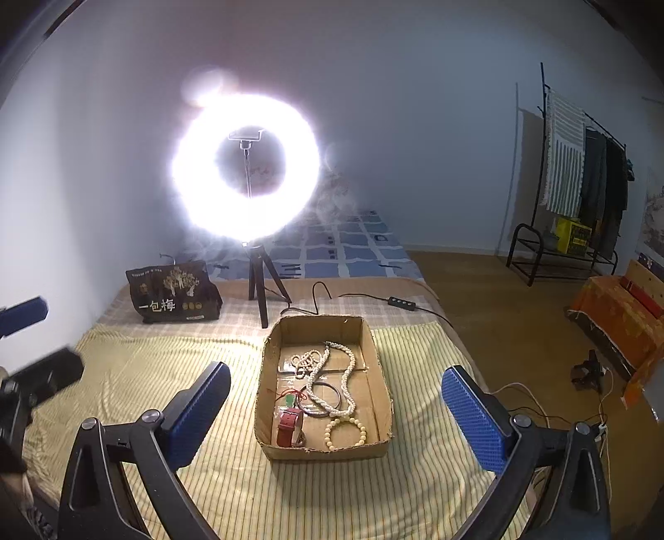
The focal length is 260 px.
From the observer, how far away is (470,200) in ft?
5.60

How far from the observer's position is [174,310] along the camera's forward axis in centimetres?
53.3

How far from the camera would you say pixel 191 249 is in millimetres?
1036

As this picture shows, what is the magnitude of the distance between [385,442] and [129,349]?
56.1 centimetres

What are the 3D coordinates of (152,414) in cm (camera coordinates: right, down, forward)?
(-6.3, 4.4, 6.4)

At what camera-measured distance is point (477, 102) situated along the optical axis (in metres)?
1.30

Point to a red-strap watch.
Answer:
(289, 428)

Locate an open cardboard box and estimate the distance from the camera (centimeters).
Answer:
[376,362], 39.0 centimeters

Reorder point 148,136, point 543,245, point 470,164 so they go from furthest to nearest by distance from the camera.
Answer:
point 470,164 > point 543,245 > point 148,136

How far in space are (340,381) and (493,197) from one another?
2.01 meters

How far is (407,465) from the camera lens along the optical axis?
278 millimetres

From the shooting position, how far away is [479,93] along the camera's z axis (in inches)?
49.66

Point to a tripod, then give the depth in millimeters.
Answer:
(259, 287), 552 millimeters

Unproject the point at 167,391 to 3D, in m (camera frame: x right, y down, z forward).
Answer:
(-0.304, 0.187, 0.366)

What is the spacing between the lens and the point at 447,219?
1.79m

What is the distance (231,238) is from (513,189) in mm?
2129

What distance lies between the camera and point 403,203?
174.2 centimetres

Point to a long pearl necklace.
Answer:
(347, 374)

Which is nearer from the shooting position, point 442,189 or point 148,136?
point 148,136

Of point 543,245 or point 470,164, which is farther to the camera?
point 470,164

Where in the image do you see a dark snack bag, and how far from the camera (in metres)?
[172, 297], 0.525 metres

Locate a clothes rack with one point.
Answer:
[581, 187]

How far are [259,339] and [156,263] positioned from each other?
0.70m
